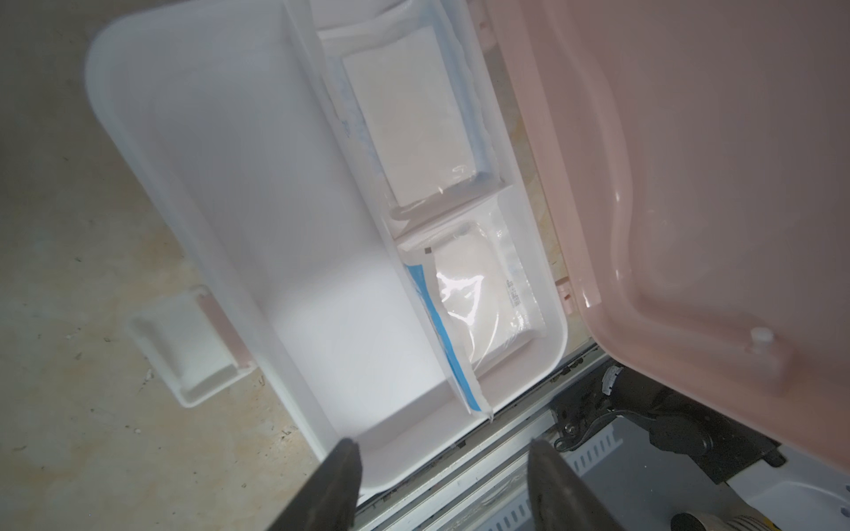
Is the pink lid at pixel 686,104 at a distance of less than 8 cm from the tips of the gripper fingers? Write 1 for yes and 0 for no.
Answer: 0
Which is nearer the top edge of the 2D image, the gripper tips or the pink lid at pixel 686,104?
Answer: the pink lid at pixel 686,104
